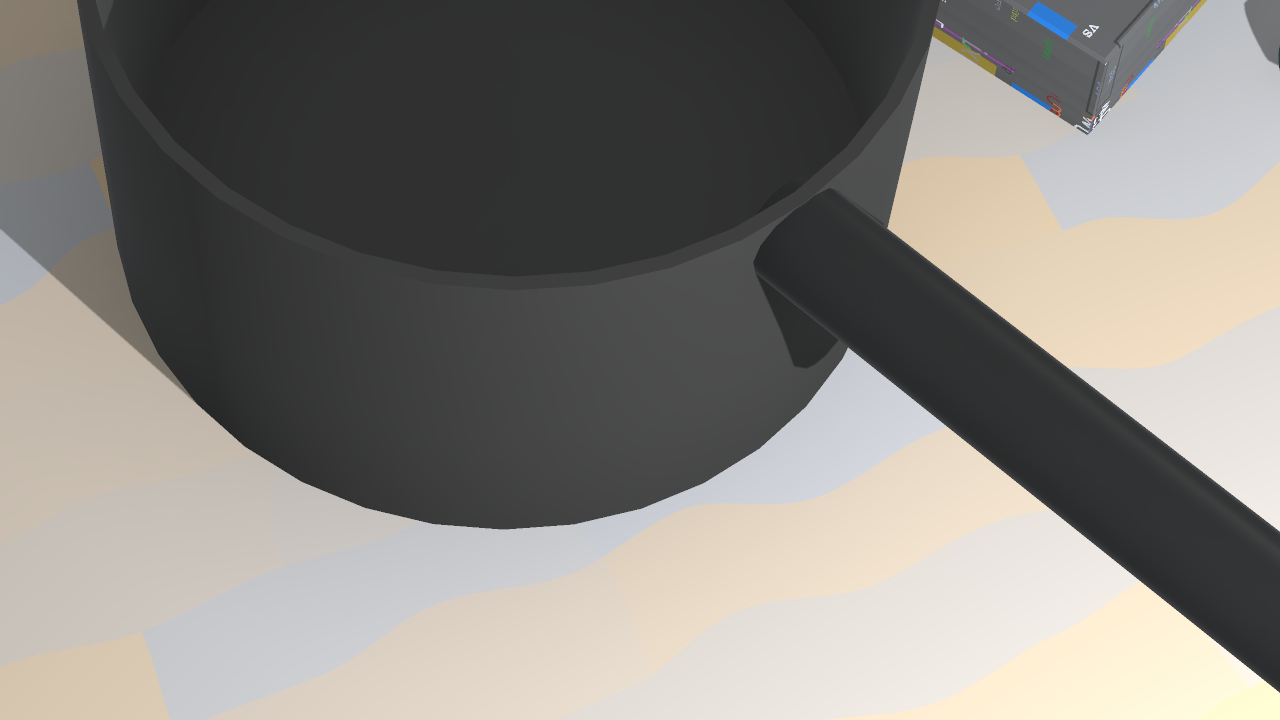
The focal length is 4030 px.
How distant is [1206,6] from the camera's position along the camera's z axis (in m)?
0.90

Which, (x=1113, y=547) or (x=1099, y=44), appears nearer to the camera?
(x=1113, y=547)

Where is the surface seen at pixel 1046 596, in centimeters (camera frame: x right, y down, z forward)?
(8.3, 4.8, 81.9)

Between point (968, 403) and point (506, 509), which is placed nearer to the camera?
point (968, 403)

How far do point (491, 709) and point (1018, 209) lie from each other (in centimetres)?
16.5

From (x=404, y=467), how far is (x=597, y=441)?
0.131 ft

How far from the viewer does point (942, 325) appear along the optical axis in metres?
0.73

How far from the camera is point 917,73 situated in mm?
772

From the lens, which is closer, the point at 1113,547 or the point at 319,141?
the point at 1113,547

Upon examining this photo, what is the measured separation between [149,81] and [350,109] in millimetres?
44

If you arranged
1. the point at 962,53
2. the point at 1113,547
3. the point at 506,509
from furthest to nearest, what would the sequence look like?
the point at 962,53 > the point at 506,509 > the point at 1113,547

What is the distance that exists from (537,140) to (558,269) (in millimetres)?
33

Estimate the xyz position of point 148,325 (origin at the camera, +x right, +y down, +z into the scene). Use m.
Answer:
(-0.102, -0.007, 0.836)

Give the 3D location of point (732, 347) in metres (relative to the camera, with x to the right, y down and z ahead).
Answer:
(0.018, -0.002, 0.783)

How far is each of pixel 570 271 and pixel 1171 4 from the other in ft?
0.47

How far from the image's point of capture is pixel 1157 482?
70.5 centimetres

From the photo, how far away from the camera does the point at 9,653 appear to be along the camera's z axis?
2.628ft

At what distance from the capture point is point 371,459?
0.80 m

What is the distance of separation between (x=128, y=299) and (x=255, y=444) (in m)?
0.05

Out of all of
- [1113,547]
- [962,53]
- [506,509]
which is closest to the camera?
[1113,547]

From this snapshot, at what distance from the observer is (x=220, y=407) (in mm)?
823

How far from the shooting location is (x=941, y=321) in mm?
732

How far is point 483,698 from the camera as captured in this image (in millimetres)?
801
